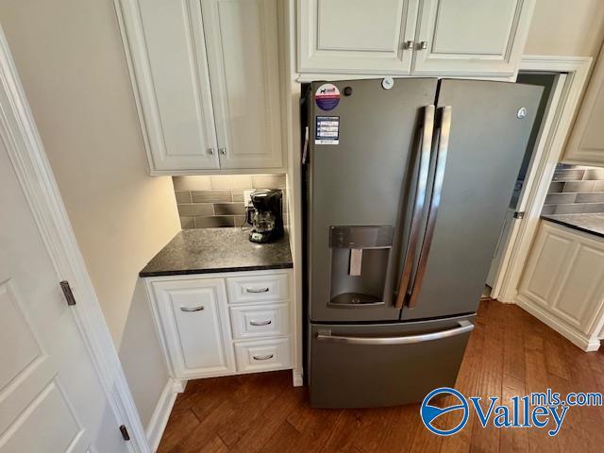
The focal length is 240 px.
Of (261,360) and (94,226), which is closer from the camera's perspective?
(94,226)

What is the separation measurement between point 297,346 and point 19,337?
4.02 ft

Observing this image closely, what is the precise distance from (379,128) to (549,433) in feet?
6.36

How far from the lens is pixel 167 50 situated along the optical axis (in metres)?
1.21

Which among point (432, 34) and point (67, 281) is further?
point (432, 34)

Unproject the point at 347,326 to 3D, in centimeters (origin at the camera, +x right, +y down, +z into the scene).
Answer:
(23, 50, 123)

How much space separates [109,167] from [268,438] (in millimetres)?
1609

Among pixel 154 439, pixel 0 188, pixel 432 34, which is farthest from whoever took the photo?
pixel 154 439

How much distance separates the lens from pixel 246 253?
4.92 ft

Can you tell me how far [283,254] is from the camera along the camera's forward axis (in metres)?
1.48

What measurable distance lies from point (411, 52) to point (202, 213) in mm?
1612

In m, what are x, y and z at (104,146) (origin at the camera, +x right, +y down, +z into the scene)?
(-0.85, -0.34, 1.05)

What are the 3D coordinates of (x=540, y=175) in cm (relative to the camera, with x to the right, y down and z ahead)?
(194, -42, 199)

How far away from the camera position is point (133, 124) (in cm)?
127

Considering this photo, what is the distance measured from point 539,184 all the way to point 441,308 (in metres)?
1.65

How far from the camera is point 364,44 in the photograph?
3.27 ft

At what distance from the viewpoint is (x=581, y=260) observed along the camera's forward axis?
1.84m

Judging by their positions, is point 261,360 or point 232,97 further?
point 261,360

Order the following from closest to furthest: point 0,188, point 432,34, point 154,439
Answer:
point 0,188 → point 432,34 → point 154,439

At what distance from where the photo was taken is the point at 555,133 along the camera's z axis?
188cm

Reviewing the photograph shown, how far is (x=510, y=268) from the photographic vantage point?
2293 mm

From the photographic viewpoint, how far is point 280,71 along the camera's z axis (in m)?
1.29

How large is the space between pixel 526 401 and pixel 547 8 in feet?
8.37
